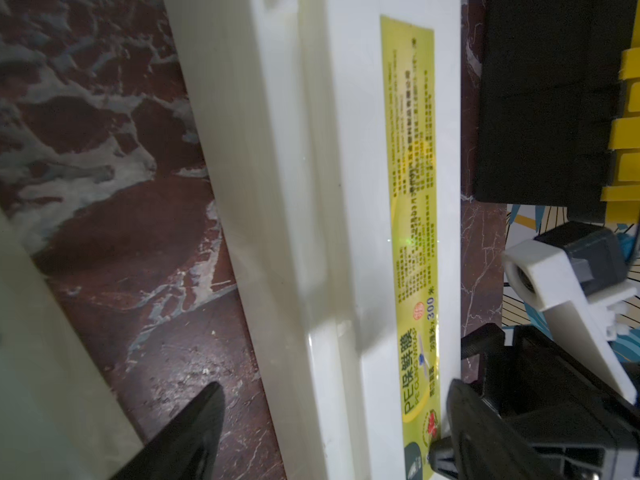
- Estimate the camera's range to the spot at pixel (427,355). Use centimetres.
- 12.8 cm
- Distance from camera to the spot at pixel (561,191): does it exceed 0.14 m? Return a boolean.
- true
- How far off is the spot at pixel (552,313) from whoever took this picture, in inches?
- 6.1 in
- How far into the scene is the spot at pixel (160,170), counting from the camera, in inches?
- 5.4 in
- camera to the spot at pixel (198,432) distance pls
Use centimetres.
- 7.8 cm
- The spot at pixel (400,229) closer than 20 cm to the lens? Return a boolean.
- true
